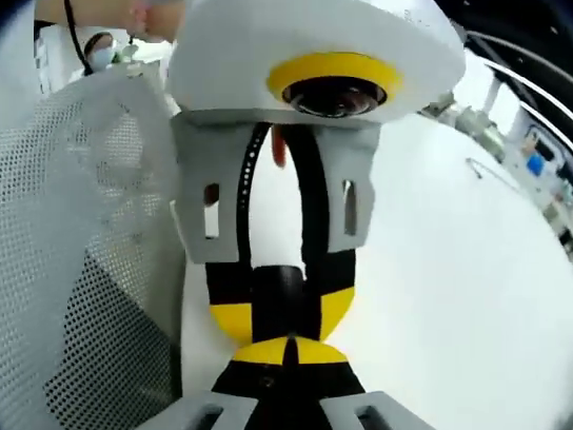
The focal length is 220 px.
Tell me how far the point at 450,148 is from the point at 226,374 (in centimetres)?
76.9

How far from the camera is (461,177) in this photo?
1.273 feet

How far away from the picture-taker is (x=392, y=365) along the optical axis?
0.404 ft

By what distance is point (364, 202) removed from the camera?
10.1 cm

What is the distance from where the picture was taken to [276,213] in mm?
220

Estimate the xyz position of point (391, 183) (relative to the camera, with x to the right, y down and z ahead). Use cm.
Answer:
(15.0, -4.7, 29.5)

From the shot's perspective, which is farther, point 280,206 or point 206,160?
point 280,206

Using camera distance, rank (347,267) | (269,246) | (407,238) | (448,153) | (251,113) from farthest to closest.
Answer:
1. (448,153)
2. (407,238)
3. (269,246)
4. (347,267)
5. (251,113)

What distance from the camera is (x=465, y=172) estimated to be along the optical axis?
42.1 centimetres

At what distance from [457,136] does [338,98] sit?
1.068 metres

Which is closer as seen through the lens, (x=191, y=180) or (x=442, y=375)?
(x=191, y=180)

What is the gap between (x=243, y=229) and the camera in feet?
0.319

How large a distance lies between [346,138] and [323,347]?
9.2 centimetres

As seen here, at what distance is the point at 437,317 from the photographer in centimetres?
15.3

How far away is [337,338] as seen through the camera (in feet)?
0.452

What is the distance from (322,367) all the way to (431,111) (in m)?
2.355

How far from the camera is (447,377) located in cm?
11.0

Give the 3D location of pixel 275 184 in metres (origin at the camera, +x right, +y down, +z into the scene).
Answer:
(-0.013, -0.034, 0.253)

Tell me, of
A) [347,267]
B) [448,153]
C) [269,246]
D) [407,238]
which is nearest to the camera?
[347,267]

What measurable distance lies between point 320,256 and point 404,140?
0.484m

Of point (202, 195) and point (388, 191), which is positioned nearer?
point (202, 195)

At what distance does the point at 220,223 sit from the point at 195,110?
47mm

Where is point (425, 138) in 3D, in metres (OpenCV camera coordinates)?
(0.391, -0.225, 0.521)
